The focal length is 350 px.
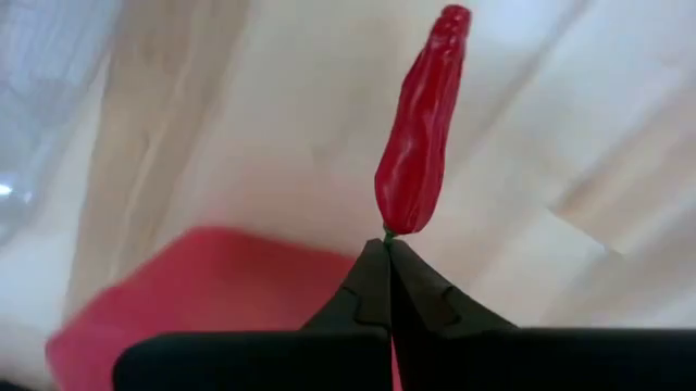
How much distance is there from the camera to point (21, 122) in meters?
0.144

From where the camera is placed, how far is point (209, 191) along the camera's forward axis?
15.4 centimetres

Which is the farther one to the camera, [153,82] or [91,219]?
[91,219]

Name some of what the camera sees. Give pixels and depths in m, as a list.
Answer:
- red chili (422, 129): 0.098 m

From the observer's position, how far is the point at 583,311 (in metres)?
0.170

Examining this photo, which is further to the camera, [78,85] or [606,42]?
[78,85]

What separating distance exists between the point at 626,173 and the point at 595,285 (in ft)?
0.187

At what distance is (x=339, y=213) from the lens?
154 millimetres

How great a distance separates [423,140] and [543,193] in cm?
7.3

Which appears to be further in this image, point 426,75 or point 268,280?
point 268,280

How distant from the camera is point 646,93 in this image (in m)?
0.120

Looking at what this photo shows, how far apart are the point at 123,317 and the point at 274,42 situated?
0.104 meters

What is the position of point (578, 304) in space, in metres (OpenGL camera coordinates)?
(0.108, -0.051, -0.168)

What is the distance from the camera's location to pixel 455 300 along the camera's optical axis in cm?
6.8

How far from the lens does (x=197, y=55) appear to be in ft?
0.415

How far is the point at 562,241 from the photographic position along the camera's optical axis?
0.498 feet

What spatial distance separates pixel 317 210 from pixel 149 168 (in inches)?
2.92

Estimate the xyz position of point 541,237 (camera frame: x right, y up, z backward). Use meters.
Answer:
(0.081, -0.016, -0.152)
